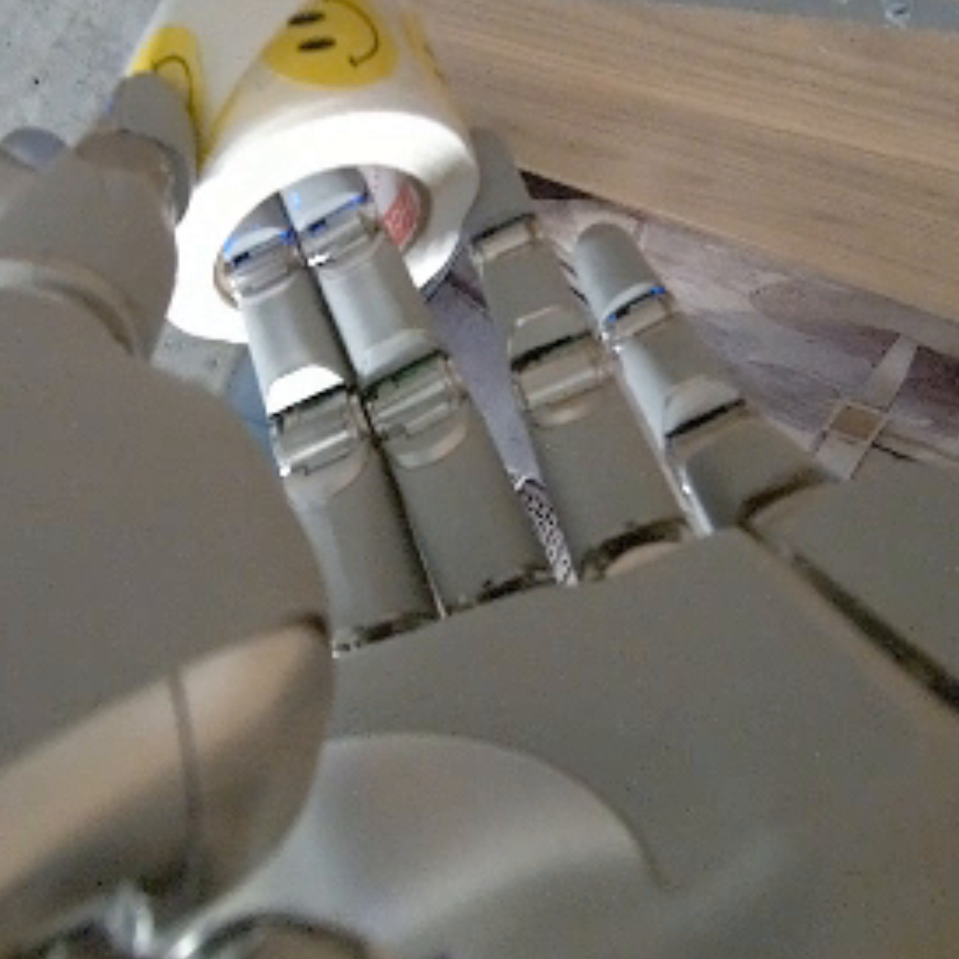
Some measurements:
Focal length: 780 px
To grasp the yellow smiley sticker at (327, 50), the gripper must open about 1.8cm.
The range from the camera to the yellow smiley sticker at (327, 50) is 13.9cm.
